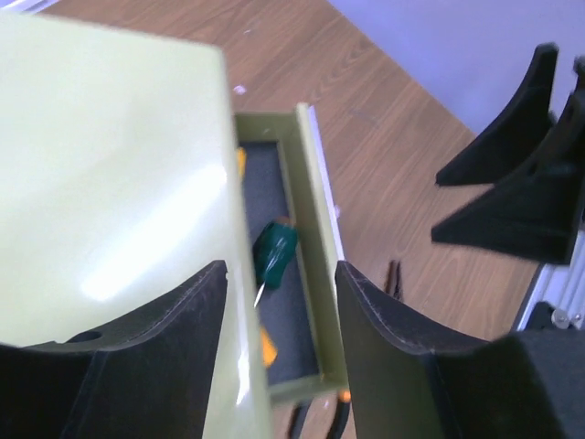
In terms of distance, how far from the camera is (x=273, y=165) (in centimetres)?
35.5

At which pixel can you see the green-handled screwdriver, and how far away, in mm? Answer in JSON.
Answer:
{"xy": [274, 250], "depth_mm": 298}

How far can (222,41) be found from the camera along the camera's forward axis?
468 mm

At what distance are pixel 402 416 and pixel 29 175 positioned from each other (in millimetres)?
204

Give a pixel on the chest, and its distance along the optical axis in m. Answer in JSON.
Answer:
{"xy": [110, 155], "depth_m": 0.200}

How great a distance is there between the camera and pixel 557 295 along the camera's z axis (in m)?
0.518

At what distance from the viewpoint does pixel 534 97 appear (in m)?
0.248

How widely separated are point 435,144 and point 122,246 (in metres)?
0.471

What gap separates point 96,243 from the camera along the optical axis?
18.5 centimetres

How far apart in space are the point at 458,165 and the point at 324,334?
0.590ft

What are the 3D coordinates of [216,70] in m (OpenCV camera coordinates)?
(-0.054, -0.104, 0.243)

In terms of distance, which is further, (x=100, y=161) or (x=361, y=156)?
(x=361, y=156)

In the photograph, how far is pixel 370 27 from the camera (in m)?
0.568

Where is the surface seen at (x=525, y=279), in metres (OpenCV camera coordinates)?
(0.333, 0.080, 0.512)

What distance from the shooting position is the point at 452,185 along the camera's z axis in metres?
0.306

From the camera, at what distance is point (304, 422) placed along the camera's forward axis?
14.75 inches

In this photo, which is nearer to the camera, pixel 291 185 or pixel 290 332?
pixel 290 332

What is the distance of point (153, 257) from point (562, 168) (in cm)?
22.4

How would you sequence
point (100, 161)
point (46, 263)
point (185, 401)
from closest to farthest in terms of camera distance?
point (185, 401)
point (46, 263)
point (100, 161)
